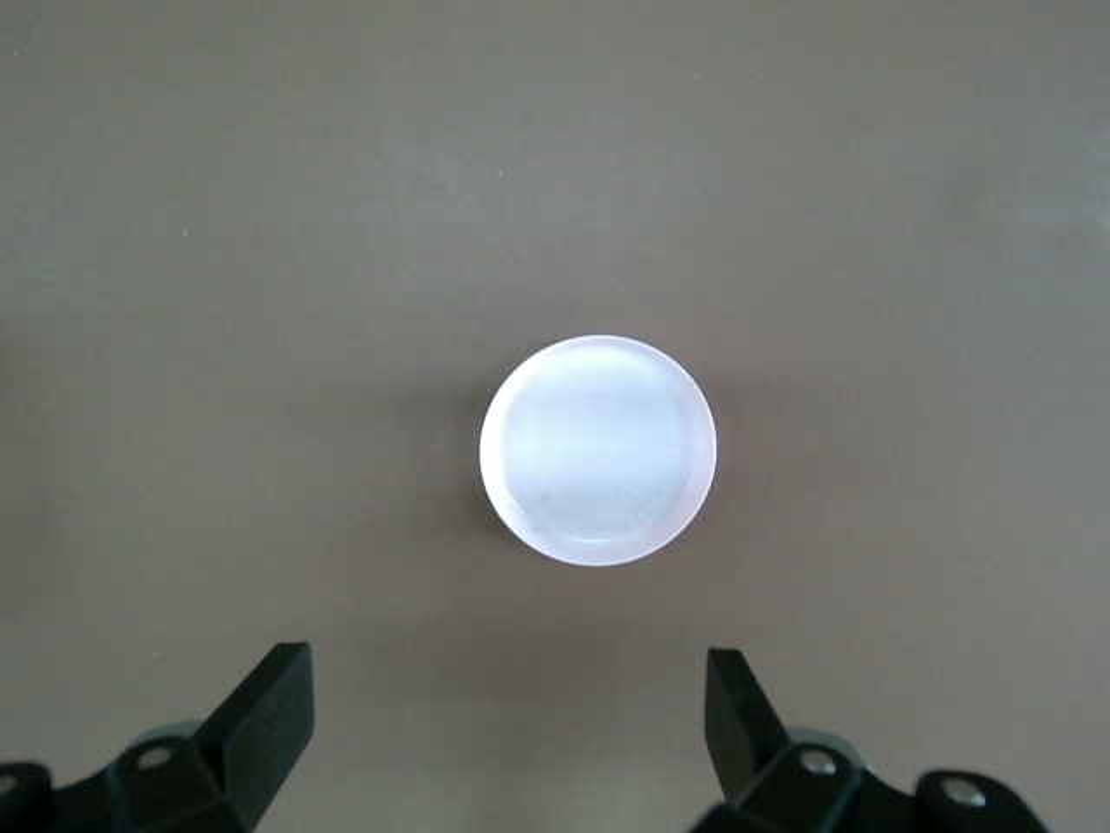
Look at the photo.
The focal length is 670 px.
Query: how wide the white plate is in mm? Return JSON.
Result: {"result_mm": 184}
